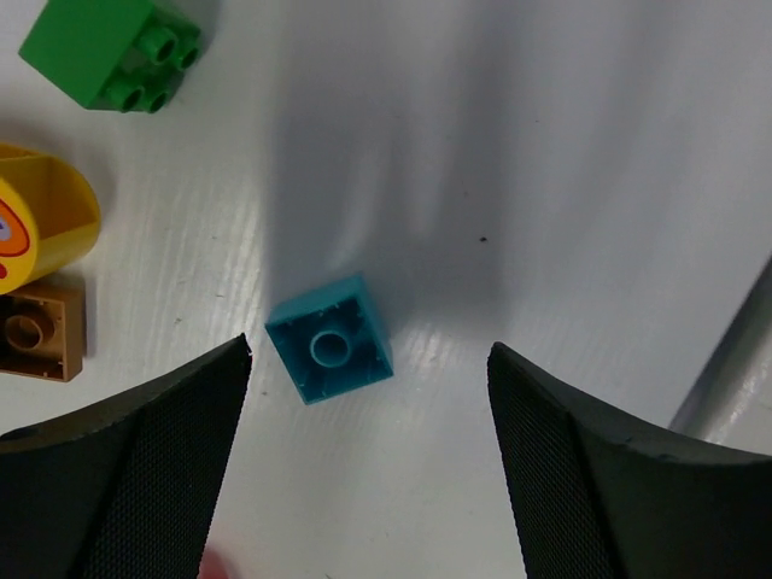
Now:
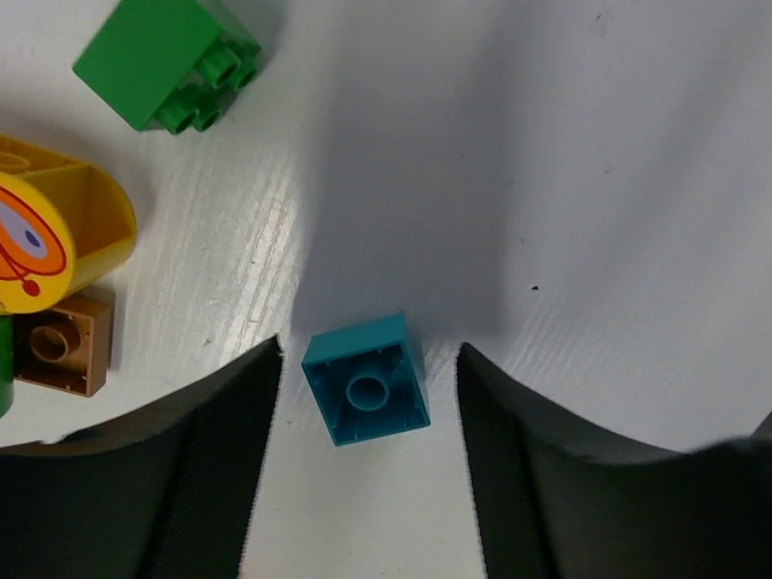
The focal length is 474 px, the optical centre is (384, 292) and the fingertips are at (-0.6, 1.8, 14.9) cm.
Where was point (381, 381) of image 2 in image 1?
[343, 336]
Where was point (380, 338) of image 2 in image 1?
[338, 295]
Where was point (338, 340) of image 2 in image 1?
[300, 302]
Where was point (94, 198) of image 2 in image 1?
[56, 186]
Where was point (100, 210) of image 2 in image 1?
[62, 197]
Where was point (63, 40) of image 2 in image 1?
[12, 37]
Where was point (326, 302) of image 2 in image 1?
[287, 270]
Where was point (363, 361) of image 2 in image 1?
[325, 319]
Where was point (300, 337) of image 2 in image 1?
[267, 306]
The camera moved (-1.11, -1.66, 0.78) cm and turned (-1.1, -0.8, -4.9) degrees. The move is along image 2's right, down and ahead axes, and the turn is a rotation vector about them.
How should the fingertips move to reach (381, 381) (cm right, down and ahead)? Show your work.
In image 1: (343, 336)
Lens distortion: small
Without the rotation = (343, 336) rotated by (1.1, 0.8, 4.9) degrees = (347, 323)
Shift in y = 323 - 381 = -58 px
Pixels from centre = 323 - 292 = 31 px
Depth = (focal length * move down - pixels from centre * move ahead) / shift = (474 * (-1.66) - 31 * 0.78) / (-58) = (-786.84 - 24.18) / (-58) = -811.02 / (-58) = 14.0 cm
Right of the camera = (x - centre x) * depth / focal length = (381 - 384) * 14.0 / 474 = -0.1 cm
Down from the camera = (y - centre y) * depth / focal length = (381 - 292) * 14.0 / 474 = 2.6 cm
Offset = (right, down, depth) - fingertips = (-0.1, 2.6, 14.0) - (-0.6, 1.8, 14.9) = (0.5, 0.8, -0.9) cm
Is that point where the fingertips would close? yes
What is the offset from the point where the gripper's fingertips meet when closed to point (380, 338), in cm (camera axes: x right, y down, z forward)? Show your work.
In image 1: (338, 295)
Lens distortion: small
Without the rotation = (338, 295) rotated by (1.1, 0.8, 4.9) degrees = (345, 282)
Shift in y = 282 - 338 = -56 px
Pixels from centre = 282 - 292 = -10 px
Depth = (focal length * move down - pixels from centre * move ahead) / shift = (474 * (-1.66) - (-10) * 0.78) / (-56) = (-786.84 - (-7.8)) / (-56) = -779.04 / (-56) = 13.9 cm
Right of the camera = (x - centre x) * depth / focal length = (380 - 384) * 13.9 / 474 = -0.1 cm
Down from the camera = (y - centre y) * depth / focal length = (338 - 292) * 13.9 / 474 = 1.3 cm
Offset = (right, down, depth) - fingertips = (-0.1, 1.3, 13.9) - (-0.6, 1.8, 14.9) = (0.5, -0.5, -1.0) cm
Is that point where the fingertips would close? maybe
